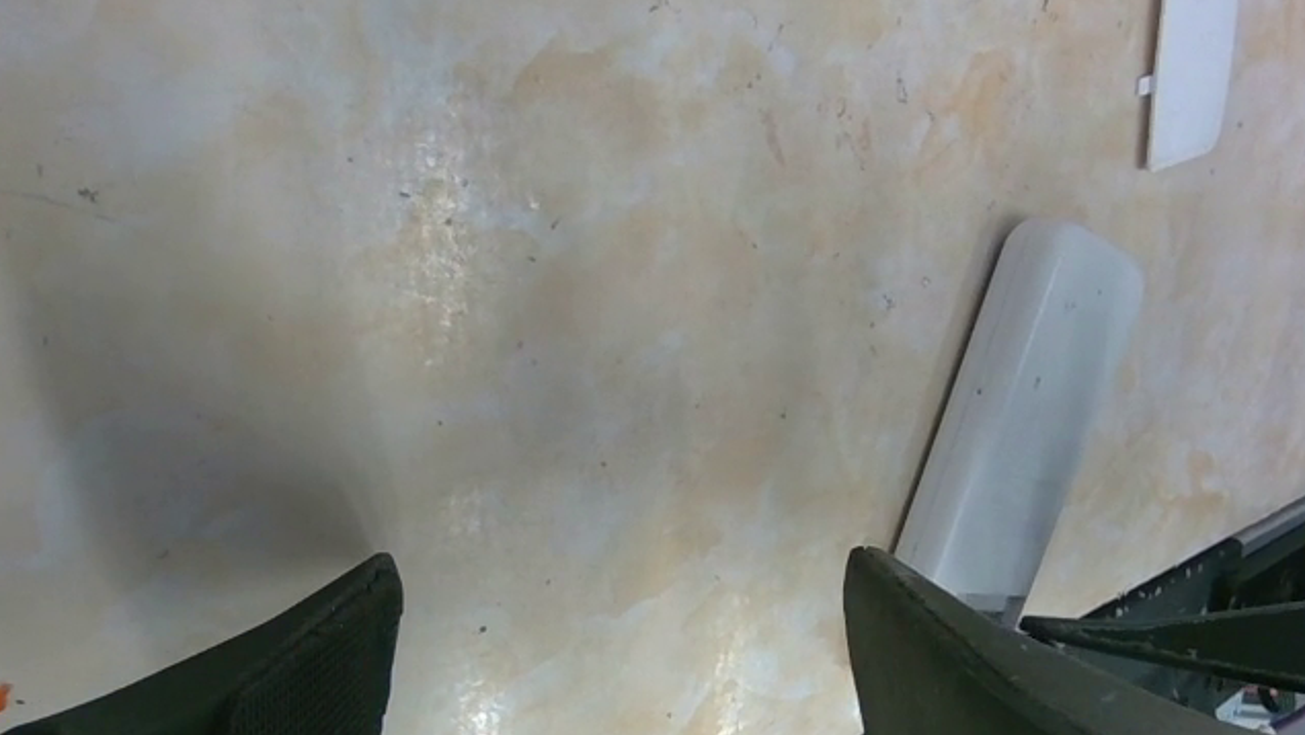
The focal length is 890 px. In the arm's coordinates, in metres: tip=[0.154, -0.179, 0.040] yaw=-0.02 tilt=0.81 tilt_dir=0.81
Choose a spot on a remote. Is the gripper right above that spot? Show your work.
Remote: at (1026, 405)
Where the gripper would land: (538, 516)
Gap right in the image ≈ 0.133 m
Gap up in the image ≈ 0.008 m
Image right, in the arm's axes = (cos(yaw), sin(yaw)) = (cos(-0.02), sin(-0.02)) = (1.000, -0.020)
Image up, in the arm's axes = (-sin(yaw), cos(yaw)) = (0.020, 1.000)
Move = gap right · image right + gap up · image up = 0.133 · (1.000, -0.020) + 0.008 · (0.020, 1.000) = (0.133, 0.005) m
Target = tip + move = (0.154, -0.179) + (0.133, 0.005) = (0.287, -0.174) m
Distance to move = √(0.133² + 0.005²) = 0.133 m
Lined up (within 0.02 m)? 0.133 ≥ 0.02, so no
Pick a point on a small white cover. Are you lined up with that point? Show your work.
Small white cover: at (1191, 70)
Where the gripper would land: (538, 516)
Gap right in the image ≈ 0.209 m
Gap up in the image ≈ 0.093 m
Image right, in the arm's axes = (cos(yaw), sin(yaw)) = (cos(-0.02), sin(-0.02)) = (1.000, -0.020)
Image up, in the arm's axes = (-sin(yaw), cos(yaw)) = (0.020, 1.000)
Move = gap right · image right + gap up · image up = 0.209 · (1.000, -0.020) + 0.093 · (0.020, 1.000) = (0.211, 0.089) m
Target = tip + move = (0.154, -0.179) + (0.211, 0.089) = (0.365, -0.090) m
Distance to move = √(0.211² + 0.089²) = 0.229 m
Lined up (within 0.02 m)? 0.229 ≥ 0.02, so no
